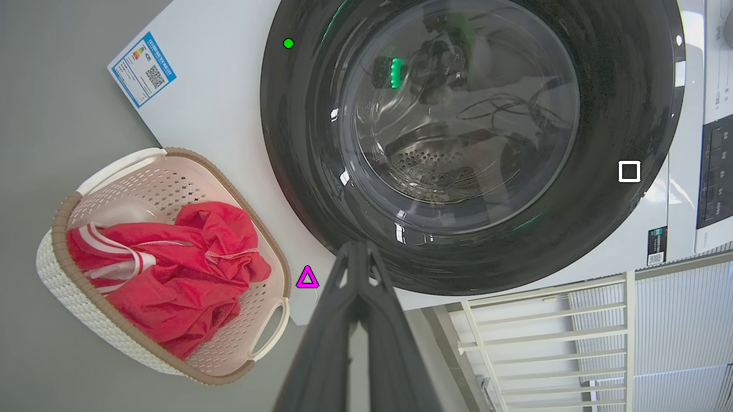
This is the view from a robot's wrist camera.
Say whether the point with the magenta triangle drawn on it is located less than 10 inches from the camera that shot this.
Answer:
no
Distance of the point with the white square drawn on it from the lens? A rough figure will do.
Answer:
Roughly 11 inches.
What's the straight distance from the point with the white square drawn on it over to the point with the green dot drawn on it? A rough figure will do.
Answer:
They're about 15 inches apart.
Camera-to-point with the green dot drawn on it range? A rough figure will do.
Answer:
Estimated at 12 inches.
